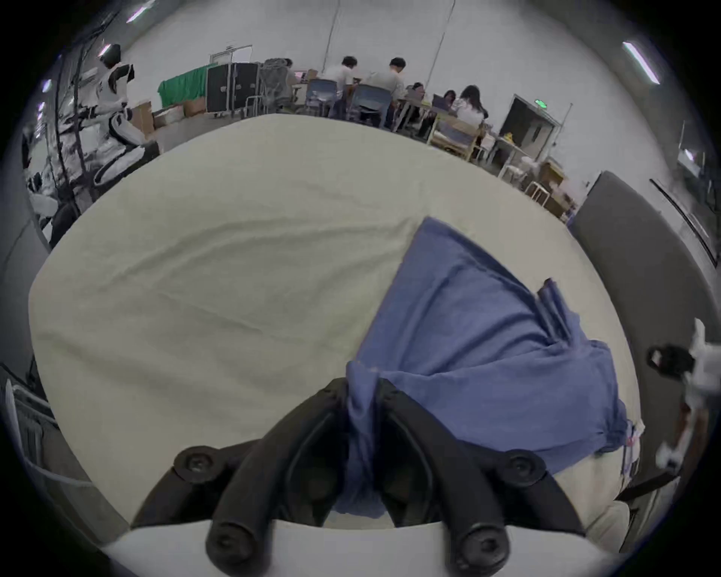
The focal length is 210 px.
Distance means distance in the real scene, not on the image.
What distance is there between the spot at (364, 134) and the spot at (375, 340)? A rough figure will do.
Around 952 millimetres.

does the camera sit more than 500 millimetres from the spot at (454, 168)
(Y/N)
Y.

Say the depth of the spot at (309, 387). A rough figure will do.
Around 181 millimetres.

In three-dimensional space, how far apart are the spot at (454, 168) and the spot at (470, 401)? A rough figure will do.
Around 898 millimetres.

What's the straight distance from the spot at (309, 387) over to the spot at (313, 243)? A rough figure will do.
Around 194 millimetres.

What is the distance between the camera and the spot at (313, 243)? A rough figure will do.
Around 294 millimetres.

